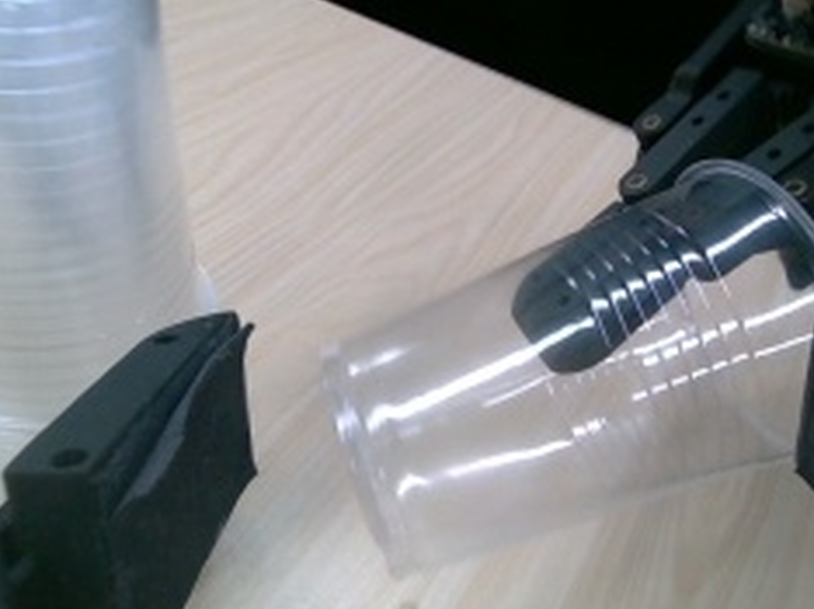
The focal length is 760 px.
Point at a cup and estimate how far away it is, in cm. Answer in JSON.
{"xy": [589, 384], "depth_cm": 15.0}
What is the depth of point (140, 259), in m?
0.157
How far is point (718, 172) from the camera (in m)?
0.168
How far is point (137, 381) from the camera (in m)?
0.082
